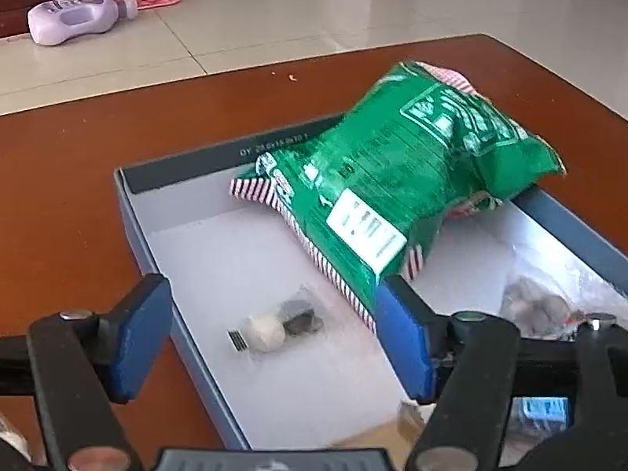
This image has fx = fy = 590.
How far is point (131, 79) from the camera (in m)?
1.382
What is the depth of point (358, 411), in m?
0.194
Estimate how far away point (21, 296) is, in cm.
23.8
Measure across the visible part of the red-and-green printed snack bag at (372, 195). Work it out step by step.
Physical size: about 9.9 cm
Opposite edges: (307, 249), (486, 101)
Size in the image = sqrt((486 - 307)^2 + (249 - 101)^2) = 232 px
